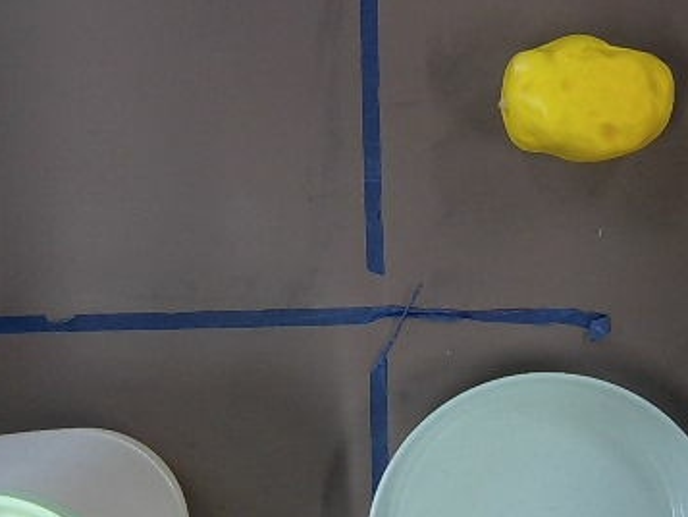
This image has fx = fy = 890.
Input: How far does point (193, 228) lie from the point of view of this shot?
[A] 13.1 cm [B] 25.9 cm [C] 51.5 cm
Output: C
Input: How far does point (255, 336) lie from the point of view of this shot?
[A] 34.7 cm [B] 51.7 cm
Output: B
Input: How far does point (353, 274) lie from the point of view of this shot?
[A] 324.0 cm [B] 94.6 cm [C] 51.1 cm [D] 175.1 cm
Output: C
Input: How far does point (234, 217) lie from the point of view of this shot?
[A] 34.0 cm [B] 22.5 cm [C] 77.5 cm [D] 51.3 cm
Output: D
